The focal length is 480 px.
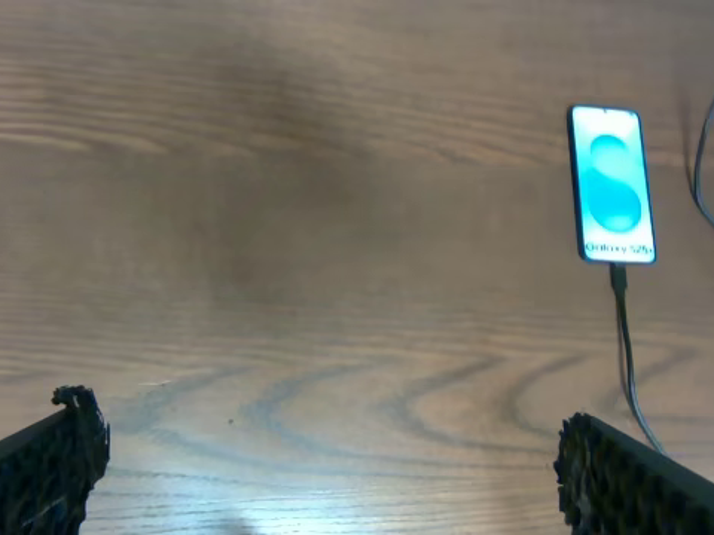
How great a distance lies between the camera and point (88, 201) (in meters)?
0.380

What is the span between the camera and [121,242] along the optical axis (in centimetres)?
37.9

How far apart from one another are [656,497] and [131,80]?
0.457m

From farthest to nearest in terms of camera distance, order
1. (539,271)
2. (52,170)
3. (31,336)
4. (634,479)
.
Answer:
(539,271), (52,170), (31,336), (634,479)

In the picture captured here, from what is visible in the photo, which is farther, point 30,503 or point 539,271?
point 539,271

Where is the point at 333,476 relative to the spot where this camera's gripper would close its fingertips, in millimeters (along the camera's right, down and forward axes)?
(-12, 129, 281)

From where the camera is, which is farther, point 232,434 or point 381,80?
point 381,80

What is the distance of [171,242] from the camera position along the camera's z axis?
387mm

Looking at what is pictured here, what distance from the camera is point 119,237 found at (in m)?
0.380

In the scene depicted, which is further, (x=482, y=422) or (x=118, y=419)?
(x=482, y=422)

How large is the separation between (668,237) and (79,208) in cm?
53.8

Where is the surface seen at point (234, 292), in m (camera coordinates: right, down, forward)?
(-0.100, 0.020, 0.389)

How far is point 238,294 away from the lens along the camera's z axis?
389 mm

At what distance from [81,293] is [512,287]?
0.361 m

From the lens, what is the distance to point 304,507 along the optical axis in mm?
367

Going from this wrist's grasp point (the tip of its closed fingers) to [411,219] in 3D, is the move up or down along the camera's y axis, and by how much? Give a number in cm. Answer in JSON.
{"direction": "up", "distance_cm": 7.7}

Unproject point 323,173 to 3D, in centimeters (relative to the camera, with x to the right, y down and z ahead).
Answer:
(-3.0, -8.3, 42.6)

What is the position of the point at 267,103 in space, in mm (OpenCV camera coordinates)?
(-81, -147, 429)

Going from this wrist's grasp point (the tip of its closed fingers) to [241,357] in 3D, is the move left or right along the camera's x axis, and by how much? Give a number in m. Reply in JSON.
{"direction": "left", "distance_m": 0.086}

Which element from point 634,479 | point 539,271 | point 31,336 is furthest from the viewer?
point 539,271

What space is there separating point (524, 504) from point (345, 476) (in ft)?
0.495

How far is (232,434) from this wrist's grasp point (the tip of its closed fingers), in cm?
30.3

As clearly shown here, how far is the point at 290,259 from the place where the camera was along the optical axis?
404 millimetres

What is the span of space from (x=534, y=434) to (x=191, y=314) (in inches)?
11.93

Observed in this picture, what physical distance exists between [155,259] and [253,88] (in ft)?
0.577

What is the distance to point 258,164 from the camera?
416mm

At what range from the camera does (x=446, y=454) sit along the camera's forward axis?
0.397 meters
